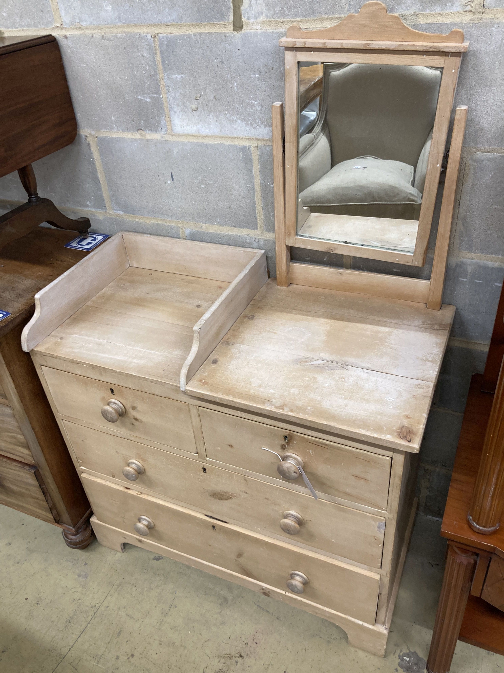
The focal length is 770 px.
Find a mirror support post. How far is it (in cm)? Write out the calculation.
Pixel: (447, 210)
Opposite edges: (433, 307), (463, 105)
Size in the image = √((463 − 433)² + (307 − 105)²) = 204 px
Physical size ≈ 46.6 cm
Distance = focal length × physical size / size in the image = 770 × 46.6 / 204 = 175.9 cm
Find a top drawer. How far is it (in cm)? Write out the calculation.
Pixel: (312, 453)
Opposite edges: (202, 429), (388, 485)
Size in the image = √((388 − 202)² + (485 − 429)²) = 194 px
Physical size ≈ 43.2 cm
Distance = focal length × physical size / size in the image = 770 × 43.2 / 194 = 171.5 cm
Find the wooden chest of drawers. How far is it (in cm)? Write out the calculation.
Pixel: (241, 419)
Opposite edges: (53, 284), (406, 540)
Size in the image = √((406 − 53)² + (540 − 284)²) = 436 px
Physical size ≈ 106.8 cm
Distance = focal length × physical size / size in the image = 770 × 106.8 / 436 = 188.6 cm
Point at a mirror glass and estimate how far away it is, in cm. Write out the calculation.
Pixel: (363, 151)
Opposite edges: (355, 244), (373, 64)
Size in the image = √((373 − 355)² + (244 − 64)²) = 181 px
Physical size ≈ 41.4 cm
Distance = focal length × physical size / size in the image = 770 × 41.4 / 181 = 176.1 cm
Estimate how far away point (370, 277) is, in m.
1.938
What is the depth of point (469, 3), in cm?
158.6
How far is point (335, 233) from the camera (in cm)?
189.2
